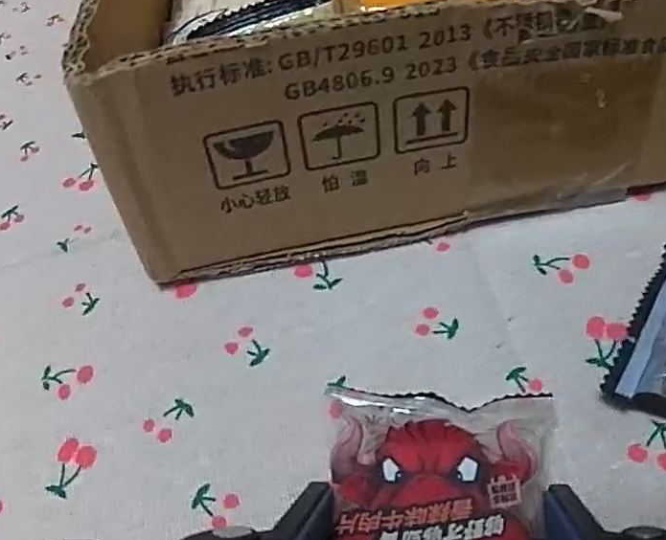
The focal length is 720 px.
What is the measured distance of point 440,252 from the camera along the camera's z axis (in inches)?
8.38

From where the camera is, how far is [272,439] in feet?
0.588

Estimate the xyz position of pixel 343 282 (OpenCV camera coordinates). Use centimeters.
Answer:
(0.3, 0.4, 20.9)

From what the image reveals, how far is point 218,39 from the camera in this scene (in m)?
0.157

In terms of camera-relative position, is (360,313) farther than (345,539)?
Yes

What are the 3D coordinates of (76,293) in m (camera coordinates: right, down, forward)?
(-0.083, 0.006, 0.219)

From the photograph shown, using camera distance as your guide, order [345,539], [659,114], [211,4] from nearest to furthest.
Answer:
[345,539] < [659,114] < [211,4]

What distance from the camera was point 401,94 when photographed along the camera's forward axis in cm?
17.5

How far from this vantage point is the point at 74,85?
6.15 inches

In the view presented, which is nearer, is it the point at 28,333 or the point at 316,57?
the point at 316,57

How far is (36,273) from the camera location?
227mm

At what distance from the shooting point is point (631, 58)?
175mm

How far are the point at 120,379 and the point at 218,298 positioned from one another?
38 millimetres

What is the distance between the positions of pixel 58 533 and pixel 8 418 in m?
0.042

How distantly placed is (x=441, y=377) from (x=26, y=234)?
0.155 meters

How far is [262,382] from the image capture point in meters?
0.191

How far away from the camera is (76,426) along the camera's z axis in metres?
0.188

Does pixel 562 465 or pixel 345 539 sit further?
pixel 562 465

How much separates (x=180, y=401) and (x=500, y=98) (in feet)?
0.385

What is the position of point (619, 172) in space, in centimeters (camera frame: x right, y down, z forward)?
(8.8, -3.1, 20.8)

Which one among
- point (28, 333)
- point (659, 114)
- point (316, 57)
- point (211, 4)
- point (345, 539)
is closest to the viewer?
point (345, 539)

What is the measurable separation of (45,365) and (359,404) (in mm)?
102

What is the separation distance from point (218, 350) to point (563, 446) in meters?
0.098
